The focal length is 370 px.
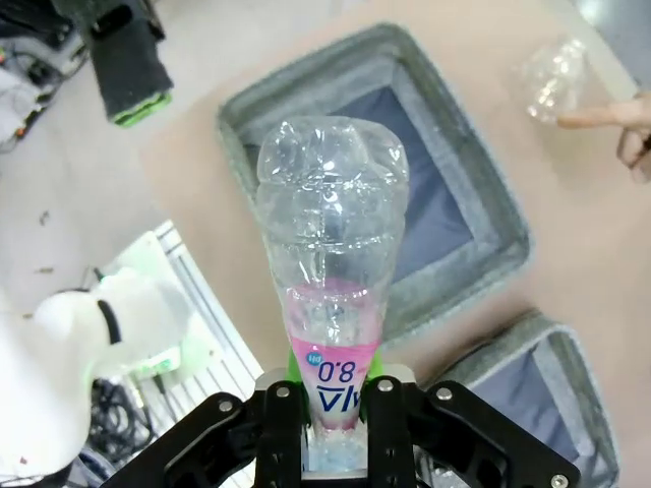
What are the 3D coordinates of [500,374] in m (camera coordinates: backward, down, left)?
(-0.385, 0.141, -0.207)

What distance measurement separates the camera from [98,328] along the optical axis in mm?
366

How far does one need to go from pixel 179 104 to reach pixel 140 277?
1087mm

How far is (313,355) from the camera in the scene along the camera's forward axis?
10.4 centimetres

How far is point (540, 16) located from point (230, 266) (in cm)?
55.3

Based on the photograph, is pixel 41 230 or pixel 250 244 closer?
pixel 250 244

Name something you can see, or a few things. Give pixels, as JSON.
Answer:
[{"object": "clear plastic bottle", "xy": [331, 245]}]

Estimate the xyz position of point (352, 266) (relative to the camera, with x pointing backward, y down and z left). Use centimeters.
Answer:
(-10.3, 0.4, -0.8)

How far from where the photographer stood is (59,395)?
9.62 inches

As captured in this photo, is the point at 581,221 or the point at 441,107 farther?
the point at 581,221

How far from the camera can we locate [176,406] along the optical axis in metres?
0.578

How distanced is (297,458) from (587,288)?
45.1 centimetres

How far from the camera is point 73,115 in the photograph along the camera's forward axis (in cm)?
145.8

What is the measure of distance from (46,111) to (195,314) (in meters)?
1.788

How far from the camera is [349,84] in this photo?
1.320 feet

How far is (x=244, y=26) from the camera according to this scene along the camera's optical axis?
134.4cm

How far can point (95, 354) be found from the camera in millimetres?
345
